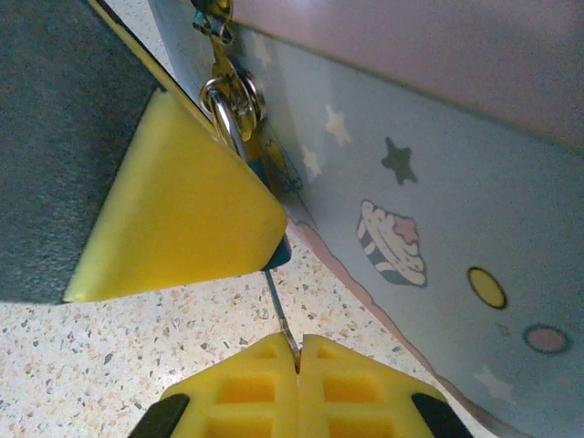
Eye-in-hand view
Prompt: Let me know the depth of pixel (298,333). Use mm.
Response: approximately 140mm

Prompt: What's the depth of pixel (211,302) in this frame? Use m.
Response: approximately 0.159m

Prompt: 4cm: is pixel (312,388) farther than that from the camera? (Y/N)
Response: Y

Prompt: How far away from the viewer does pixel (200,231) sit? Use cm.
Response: approximately 6.5cm

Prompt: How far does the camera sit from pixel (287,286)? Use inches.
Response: approximately 6.0in

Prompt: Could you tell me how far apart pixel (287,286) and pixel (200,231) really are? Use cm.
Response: approximately 9.1cm

